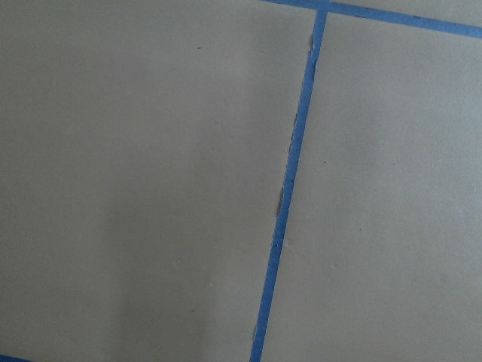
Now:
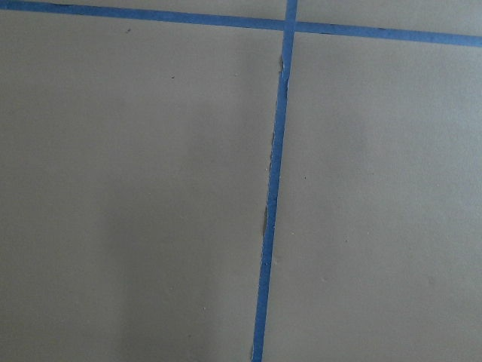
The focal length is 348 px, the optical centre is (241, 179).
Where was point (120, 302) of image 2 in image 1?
[126, 270]
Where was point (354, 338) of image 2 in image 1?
[359, 329]
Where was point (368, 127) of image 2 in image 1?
[394, 116]
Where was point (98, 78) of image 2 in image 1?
[123, 41]
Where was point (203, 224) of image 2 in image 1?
[217, 199]
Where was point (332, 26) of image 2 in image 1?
[366, 10]
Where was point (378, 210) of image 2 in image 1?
[396, 201]
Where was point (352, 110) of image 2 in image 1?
[379, 97]
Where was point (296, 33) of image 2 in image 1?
[329, 14]
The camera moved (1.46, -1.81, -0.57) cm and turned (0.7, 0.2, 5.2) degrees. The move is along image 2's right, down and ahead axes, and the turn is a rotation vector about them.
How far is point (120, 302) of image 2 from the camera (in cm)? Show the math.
Match in image 1: (126, 270)
Lens distortion: small
With the camera's turn undone = (126, 270) rotated by (-0.7, -0.2, -5.2) degrees = (133, 285)
Disparity in y = 285 - 302 = -17 px
Pixels from centre = 285 - 179 = 106 px
Depth = (focal length * move down - pixels from centre * move ahead) / disparity = (348 * (-1.81) - 106 * (-0.57)) / (-17) = (-629.88 - (-60.42)) / (-17) = -569.46 / (-17) = 33.5 cm
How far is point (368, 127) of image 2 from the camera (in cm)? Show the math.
Match in image 1: (394, 116)
Lens distortion: small
With the camera's turn undone = (394, 116) rotated by (-0.7, -0.2, -5.2) degrees = (386, 107)
Disparity in y = 107 - 127 = -20 px
Pixels from centre = 107 - 179 = -72 px
Depth = (focal length * move down - pixels from centre * move ahead) / disparity = (348 * (-1.81) - (-72) * (-0.57)) / (-20) = (-629.88 - 41.04) / (-20) = -670.92 / (-20) = 33.5 cm
